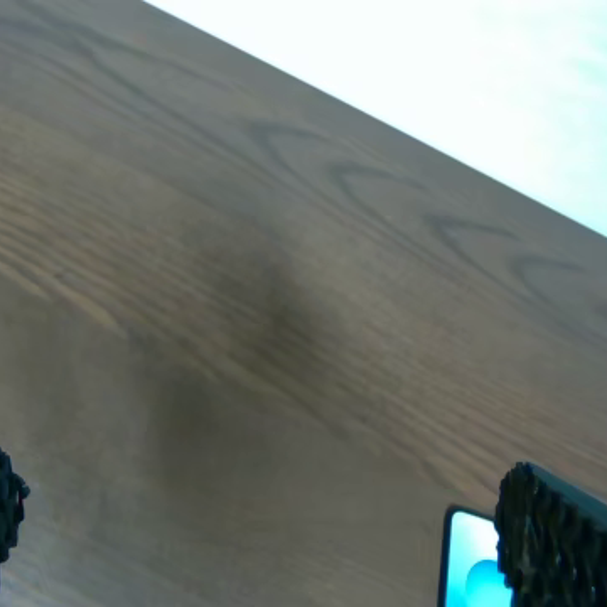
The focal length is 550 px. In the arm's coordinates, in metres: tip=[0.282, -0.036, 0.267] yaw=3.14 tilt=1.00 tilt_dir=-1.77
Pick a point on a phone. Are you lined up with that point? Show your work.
Phone: at (474, 582)
Where the gripper would land if lowered vertically: (120, 579)
Error right in the picture ≈ 0.242 m
Error up in the picture ≈ 0.001 m
Picture right, in the arm's axes = (cos(yaw), sin(yaw)) = (cos(3.14), sin(3.14)) = (-1.000, 0.002)
Picture up, in the arm's axes = (-sin(yaw), cos(yaw)) = (-0.002, -1.000)
Move = error right · picture right + error up · picture up = 0.242 · (-1.000, 0.002) + 0.001 · (-0.002, -1.000) = (-0.242, -0.001) m
Goal = tip + move = (0.282, -0.036) + (-0.242, -0.001) = (0.040, -0.037) m
Length of the move = √((-0.242)² + (-0.001)²) = 0.242 m
Lined up (within 0.02 m)? 0.242 ≥ 0.02, so no
